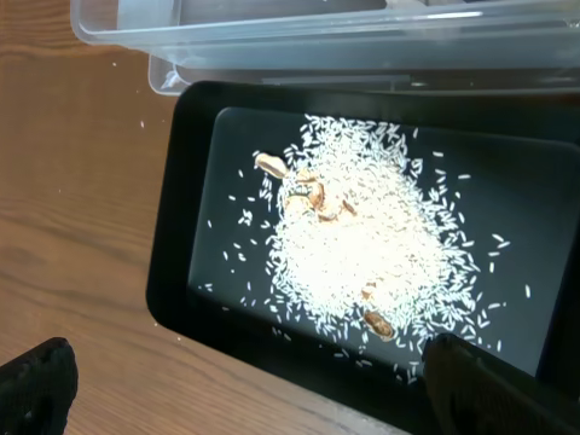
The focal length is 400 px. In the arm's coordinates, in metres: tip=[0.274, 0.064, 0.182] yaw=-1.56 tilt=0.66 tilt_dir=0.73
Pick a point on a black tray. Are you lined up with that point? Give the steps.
Black tray: at (546, 155)
Going straight down, the gripper lands at: (372, 274)
Gap right in the image ≈ 0.096 m
Gap up in the image ≈ 0.073 m
Image right, in the arm's axes = (cos(yaw), sin(yaw)) = (cos(-1.56), sin(-1.56)) = (0.011, -1.000)
Image up, in the arm's axes = (-sin(yaw), cos(yaw)) = (1.000, 0.011)
Move = gap right · image right + gap up · image up = 0.096 · (0.011, -1.000) + 0.073 · (1.000, 0.011) = (0.074, -0.095) m
Goal = tip + move = (0.274, 0.064) + (0.074, -0.095) = (0.348, -0.031) m
Distance to move = √(0.074² + (-0.095)²) = 0.120 m
Lined up (within 0.02 m)? 0.120 ≥ 0.02, so no
